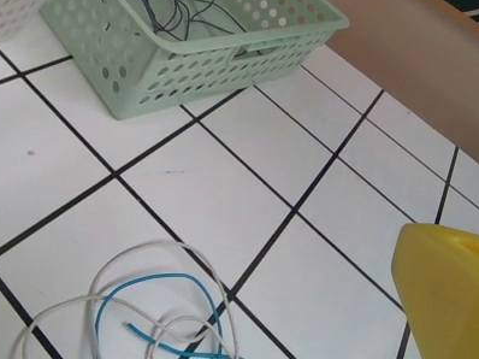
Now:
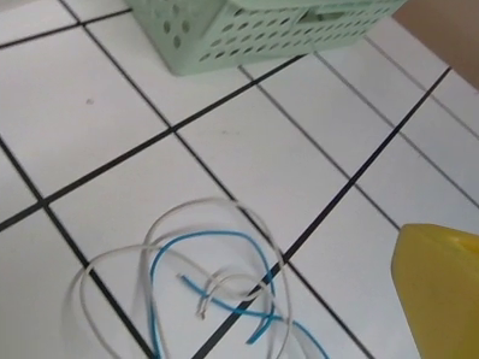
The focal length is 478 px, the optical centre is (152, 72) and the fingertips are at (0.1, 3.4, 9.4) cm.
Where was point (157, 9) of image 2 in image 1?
[95, 55]
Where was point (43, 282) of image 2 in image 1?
out of view
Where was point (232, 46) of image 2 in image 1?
[171, 87]
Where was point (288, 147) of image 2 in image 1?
[230, 182]
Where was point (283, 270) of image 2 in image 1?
[228, 308]
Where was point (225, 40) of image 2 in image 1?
[162, 82]
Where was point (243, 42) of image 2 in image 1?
[181, 83]
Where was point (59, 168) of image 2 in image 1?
out of view
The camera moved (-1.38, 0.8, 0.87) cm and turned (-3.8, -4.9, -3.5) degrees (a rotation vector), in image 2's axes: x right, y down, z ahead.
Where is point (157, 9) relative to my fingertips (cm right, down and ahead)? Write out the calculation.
Match in image 1: (95, 55)
Lens distortion: small
With the camera's turn undone = (95, 55) rotated by (3.8, 4.9, 3.5) degrees = (138, 21)
Disparity in x = 138 - 157 = -19 px
Pixels from centre = 138 - 152 = -14 px
Depth = (focal length · move right - pixels from centre · move ahead) / disparity = (478 · (-1.38) - (-14) · 0.87) / (-19) = (-659.64 - (-12.18)) / (-19) = -647.46 / (-19) = 34.1 cm
Right of the camera = (x - centre x) · depth / focal length = (157 - 152) · 34.1 / 478 = 0.4 cm
Down from the camera = (y - centre y) · depth / focal length = (9 - 72) · 34.1 / 478 = -4.5 cm
Offset = (right, down, depth) - fingertips = (0.4, -4.5, 34.1) - (0.1, 3.4, 9.4) = (0.3, -7.9, 24.7) cm
Between the fingers? no
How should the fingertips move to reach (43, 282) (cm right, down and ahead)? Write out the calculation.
Match in image 1: out of view, so can't triangulate
Depth by eye ≈ 21.2 cm
Right of the camera = (x - centre x) · depth / focal length = (43 - 152) · 21.2 / 478 = -4.8 cm
Down from the camera = (y - centre y) · depth / focal length = (282 - 72) · 21.2 / 478 = 9.3 cm
Offset = (right, down, depth) - fingertips = (-4.8, 9.3, 21.2) - (0.1, 3.4, 9.4) = (-4.9, 5.9, 11.8) cm
Between the fingers? no
